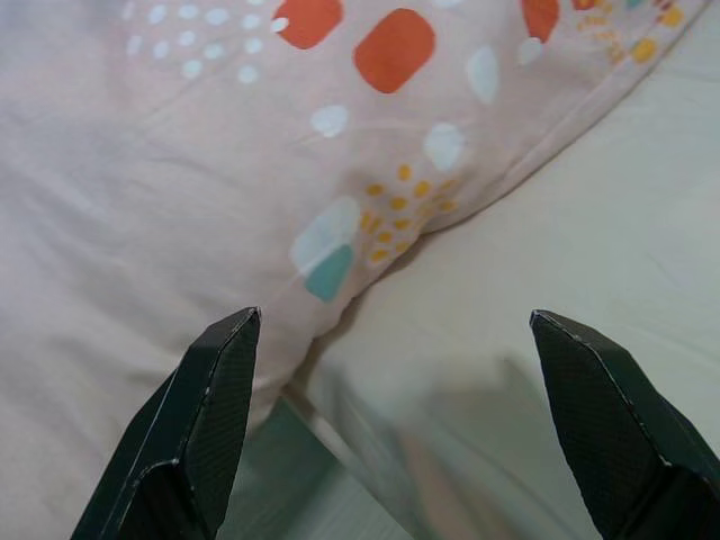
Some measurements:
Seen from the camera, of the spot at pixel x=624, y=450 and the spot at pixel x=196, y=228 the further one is the spot at pixel x=196, y=228.
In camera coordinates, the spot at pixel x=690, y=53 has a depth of 26.0 centimeters.
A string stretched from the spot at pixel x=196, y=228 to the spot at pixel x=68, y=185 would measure 6.5 centimeters.
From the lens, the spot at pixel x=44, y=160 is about 20.2 centimeters away.
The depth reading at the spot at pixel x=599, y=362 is 8.4 centimeters.
